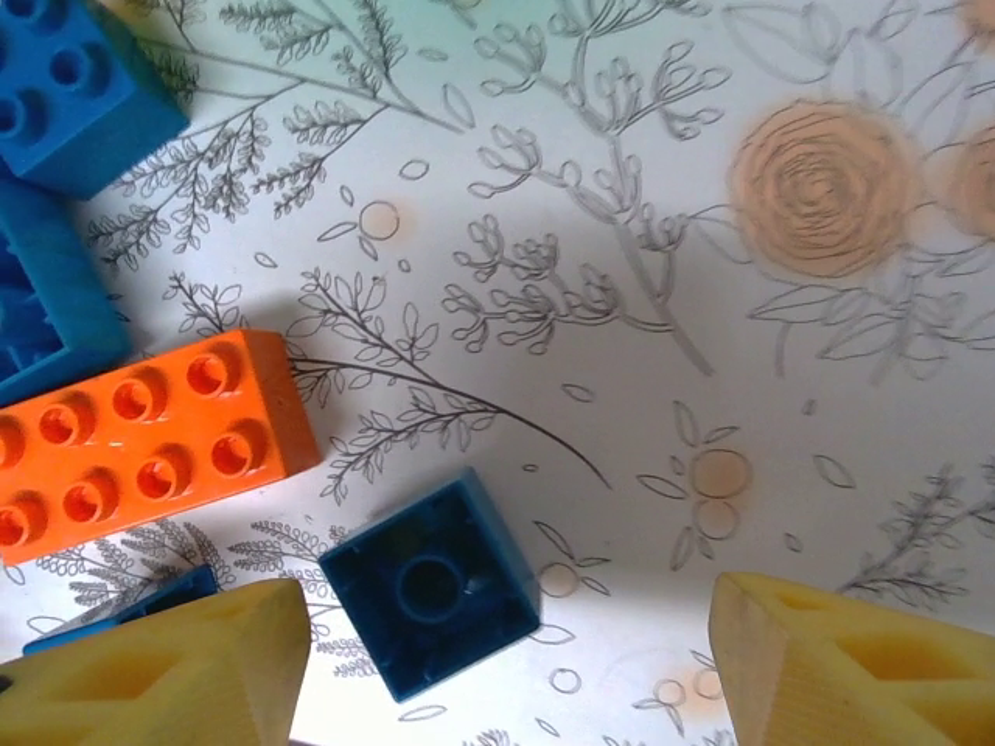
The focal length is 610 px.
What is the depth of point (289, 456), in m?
0.12
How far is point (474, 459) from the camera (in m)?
0.14
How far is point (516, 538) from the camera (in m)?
0.14
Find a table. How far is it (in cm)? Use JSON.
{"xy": [747, 390], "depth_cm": 13.2}
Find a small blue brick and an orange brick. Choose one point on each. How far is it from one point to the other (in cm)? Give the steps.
Small blue brick: at (431, 597), depth ≈ 12.8 cm
Orange brick: at (142, 443), depth ≈ 12.0 cm
Offset across the image ≈ 6.6 cm
Depth offset = 12.8 − 12.0 = 0.8 cm
Total distance = √(offset across the image² + depth offset²) = √(6.6² + 0.8²) = 6.6 cm
